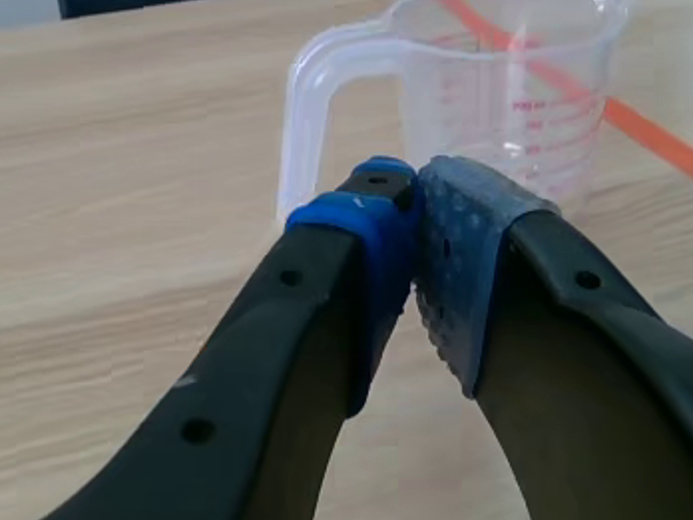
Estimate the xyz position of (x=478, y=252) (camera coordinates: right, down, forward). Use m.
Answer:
(0.017, -0.001, 0.104)

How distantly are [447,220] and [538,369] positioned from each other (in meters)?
0.027

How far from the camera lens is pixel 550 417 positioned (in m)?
0.092

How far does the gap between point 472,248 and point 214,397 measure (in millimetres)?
46

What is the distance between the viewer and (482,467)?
23.6cm

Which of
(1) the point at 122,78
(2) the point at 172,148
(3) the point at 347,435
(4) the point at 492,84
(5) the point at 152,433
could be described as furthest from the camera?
(1) the point at 122,78

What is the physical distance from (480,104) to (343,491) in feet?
0.465

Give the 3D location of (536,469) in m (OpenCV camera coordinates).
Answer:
(0.023, 0.025, 0.097)

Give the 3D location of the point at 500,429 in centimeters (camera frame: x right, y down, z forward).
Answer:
(2.1, 2.3, 10.7)

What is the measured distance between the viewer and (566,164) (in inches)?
11.94

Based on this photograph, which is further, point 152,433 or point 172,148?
point 172,148

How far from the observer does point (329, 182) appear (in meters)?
0.377

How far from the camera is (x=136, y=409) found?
0.262m

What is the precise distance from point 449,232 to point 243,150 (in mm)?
312

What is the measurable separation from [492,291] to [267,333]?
0.114ft

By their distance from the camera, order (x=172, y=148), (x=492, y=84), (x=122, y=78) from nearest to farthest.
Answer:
(x=492, y=84), (x=172, y=148), (x=122, y=78)

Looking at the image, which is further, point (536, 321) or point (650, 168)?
point (650, 168)

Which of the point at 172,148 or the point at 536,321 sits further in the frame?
the point at 172,148

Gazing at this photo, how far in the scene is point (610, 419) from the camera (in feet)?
0.258

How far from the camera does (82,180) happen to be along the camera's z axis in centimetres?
39.4

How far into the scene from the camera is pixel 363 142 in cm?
41.1

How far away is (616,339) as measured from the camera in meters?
0.078

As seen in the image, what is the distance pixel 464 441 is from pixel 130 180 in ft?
0.747
